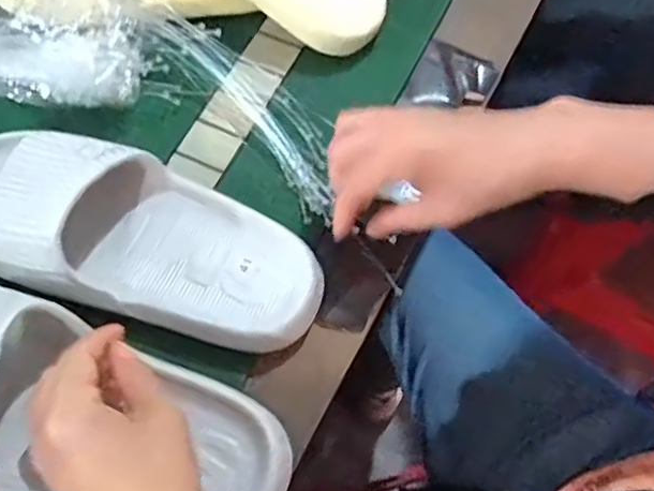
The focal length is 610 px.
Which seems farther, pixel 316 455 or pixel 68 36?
pixel 316 455

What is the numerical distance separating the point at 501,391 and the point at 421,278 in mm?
139

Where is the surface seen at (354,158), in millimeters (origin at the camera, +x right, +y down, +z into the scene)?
(15, -51, 361)

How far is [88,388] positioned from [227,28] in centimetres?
30.3

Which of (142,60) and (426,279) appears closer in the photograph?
(142,60)

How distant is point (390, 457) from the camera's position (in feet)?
3.229

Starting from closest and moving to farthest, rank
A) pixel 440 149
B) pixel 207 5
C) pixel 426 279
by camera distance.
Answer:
pixel 440 149 < pixel 207 5 < pixel 426 279

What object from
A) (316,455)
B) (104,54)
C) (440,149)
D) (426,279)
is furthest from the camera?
(316,455)

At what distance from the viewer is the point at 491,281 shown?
60.4 centimetres

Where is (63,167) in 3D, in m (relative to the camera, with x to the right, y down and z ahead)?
(-0.161, -0.047, 0.365)

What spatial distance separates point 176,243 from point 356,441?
725 millimetres

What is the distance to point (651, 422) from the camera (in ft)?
1.569

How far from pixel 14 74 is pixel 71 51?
0.043m

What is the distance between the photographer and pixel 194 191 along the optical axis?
1.302 ft

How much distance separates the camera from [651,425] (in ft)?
1.563

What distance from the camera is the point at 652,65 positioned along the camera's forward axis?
627mm

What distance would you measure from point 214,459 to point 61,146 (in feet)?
0.702

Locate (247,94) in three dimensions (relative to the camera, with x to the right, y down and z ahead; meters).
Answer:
(-0.058, -0.109, 0.442)

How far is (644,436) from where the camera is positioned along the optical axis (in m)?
0.470

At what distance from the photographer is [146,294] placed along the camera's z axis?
36.2cm

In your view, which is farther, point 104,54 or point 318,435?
point 318,435

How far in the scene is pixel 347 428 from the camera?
1.019m

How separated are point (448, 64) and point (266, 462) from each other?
12.57 inches
